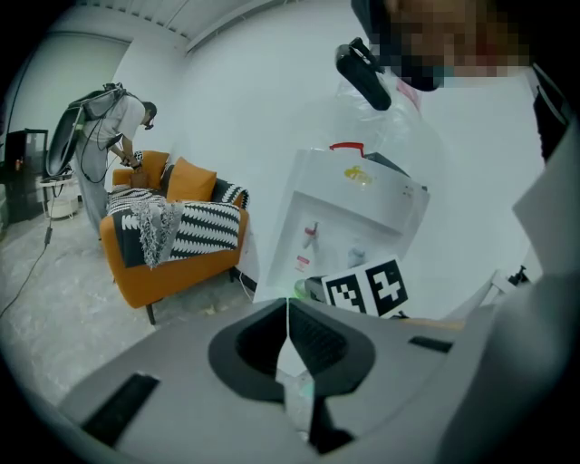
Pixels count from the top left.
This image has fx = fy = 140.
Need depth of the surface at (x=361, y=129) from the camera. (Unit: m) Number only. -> 0.252
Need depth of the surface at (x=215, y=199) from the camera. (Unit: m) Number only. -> 0.755
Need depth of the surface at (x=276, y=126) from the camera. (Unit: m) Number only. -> 0.631
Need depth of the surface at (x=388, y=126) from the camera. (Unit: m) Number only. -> 0.222
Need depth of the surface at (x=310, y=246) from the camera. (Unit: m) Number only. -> 0.333
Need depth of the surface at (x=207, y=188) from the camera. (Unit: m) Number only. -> 0.701
